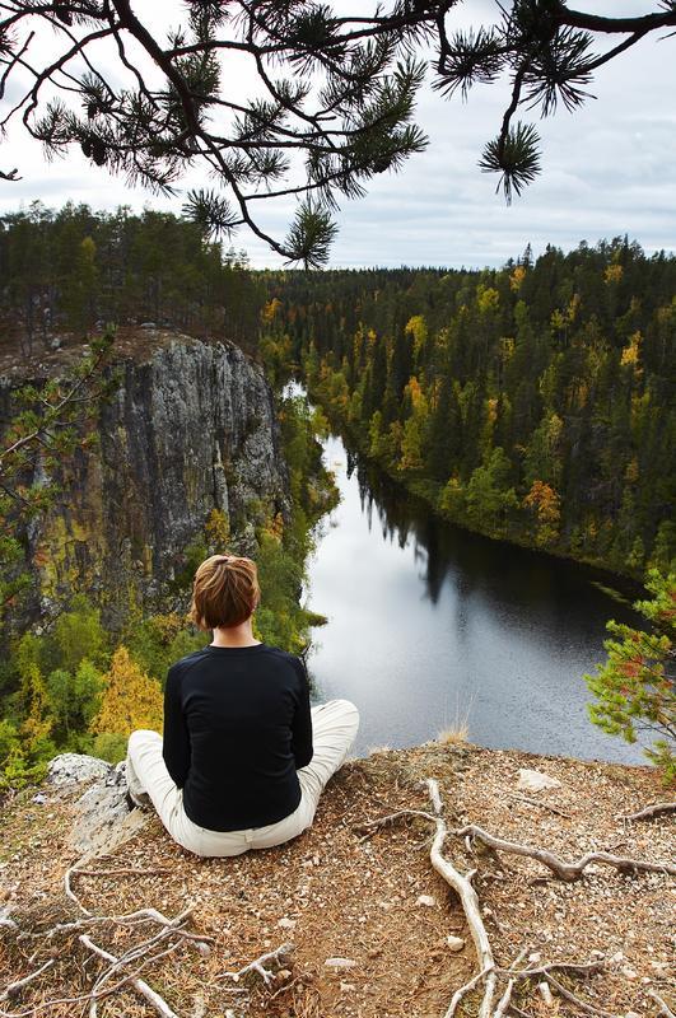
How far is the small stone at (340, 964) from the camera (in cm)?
306.8
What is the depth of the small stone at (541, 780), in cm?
508.2
